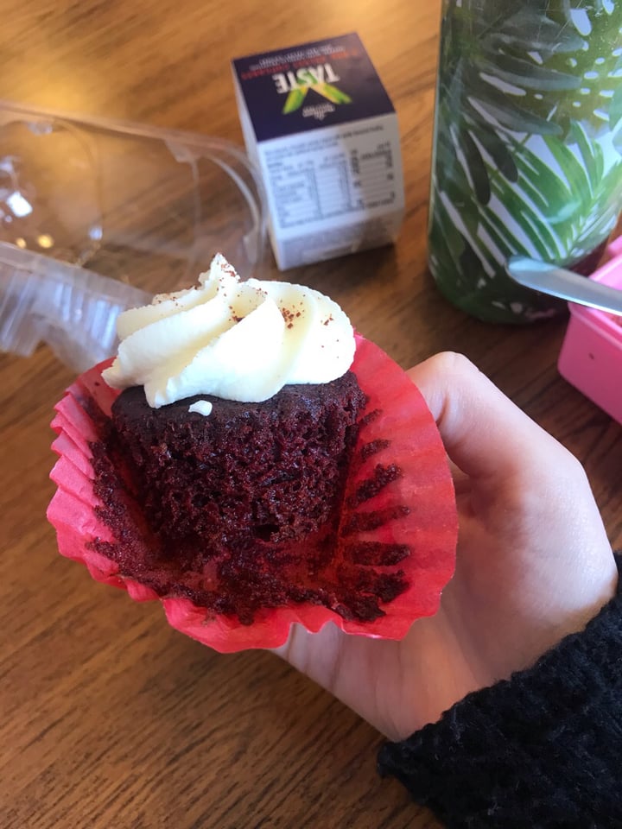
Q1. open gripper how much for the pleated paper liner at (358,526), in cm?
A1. I'd say 9.0 centimetres.

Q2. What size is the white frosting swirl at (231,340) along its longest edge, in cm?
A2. I make the white frosting swirl at (231,340) about 5.2 centimetres.

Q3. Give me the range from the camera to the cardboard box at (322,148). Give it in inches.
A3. Around 12.1 inches.

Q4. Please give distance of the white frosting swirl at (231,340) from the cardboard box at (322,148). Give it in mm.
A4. Best guess: 108 millimetres.

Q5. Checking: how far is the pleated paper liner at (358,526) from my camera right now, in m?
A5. Approximately 0.243 metres.

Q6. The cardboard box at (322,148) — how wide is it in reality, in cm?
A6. Best guess: 4.4 centimetres.

